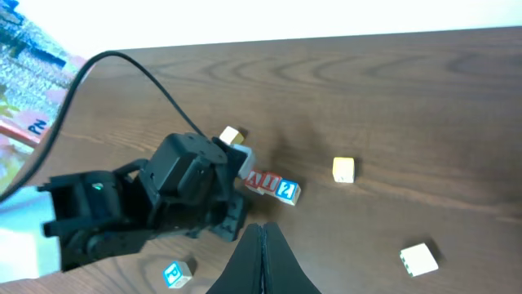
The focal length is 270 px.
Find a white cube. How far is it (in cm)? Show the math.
Location: (418, 258)
Opposite edges: (405, 264), (432, 255)
Size in the image = √((432 - 405)² + (264 - 255)²) = 28 px
Actual size ≈ 3.4 cm
Distance = focal length × actual size / size in the image = 270 × 3.4 / 28 = 32.8 cm
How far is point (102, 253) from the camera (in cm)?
22.9
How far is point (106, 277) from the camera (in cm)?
50.2
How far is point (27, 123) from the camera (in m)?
0.979
